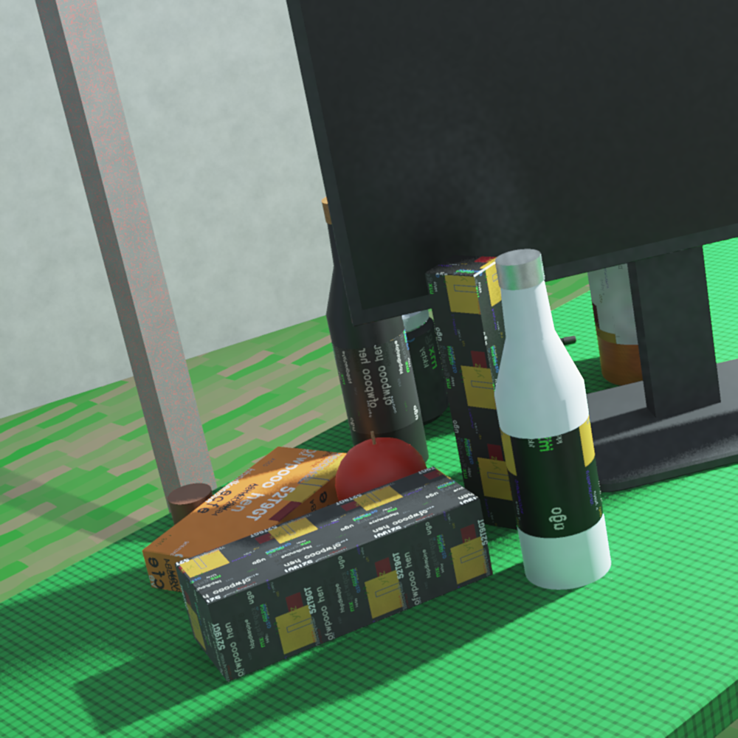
Question: Need to know how long the bottle seen at 547,437 is before moving on. I need it in mm.
Answer: 236 millimetres

Question: What distance separates the bottle seen at 547,437 from the camera (mm)?
Answer: 1055 millimetres

Question: Next: overall length of the box seen at 333,571. I need it in mm.
Answer: 214 millimetres

Question: Give me the width of the box seen at 333,571, please. I need it in mm.
Answer: 91 millimetres

Question: Give me the depth of the box seen at 333,571. I need it in mm.
Answer: 1079 millimetres

Question: Would you mind estimating how wide the bottle seen at 547,437 is (mm)?
Answer: 59 millimetres

